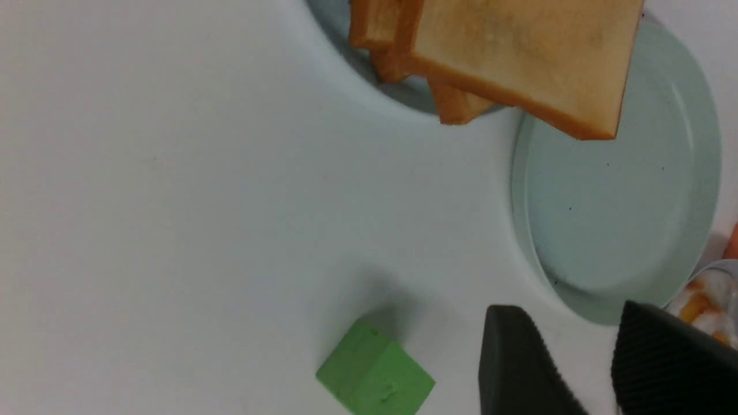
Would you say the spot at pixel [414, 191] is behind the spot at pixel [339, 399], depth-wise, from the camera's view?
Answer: Yes.
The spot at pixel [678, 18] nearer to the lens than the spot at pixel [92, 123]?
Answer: No.
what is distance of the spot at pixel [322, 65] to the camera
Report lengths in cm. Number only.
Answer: 23.8
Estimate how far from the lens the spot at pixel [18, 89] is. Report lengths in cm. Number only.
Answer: 18.0
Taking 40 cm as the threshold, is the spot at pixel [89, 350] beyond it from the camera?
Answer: No.
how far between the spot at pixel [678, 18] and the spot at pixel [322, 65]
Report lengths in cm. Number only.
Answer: 29.3
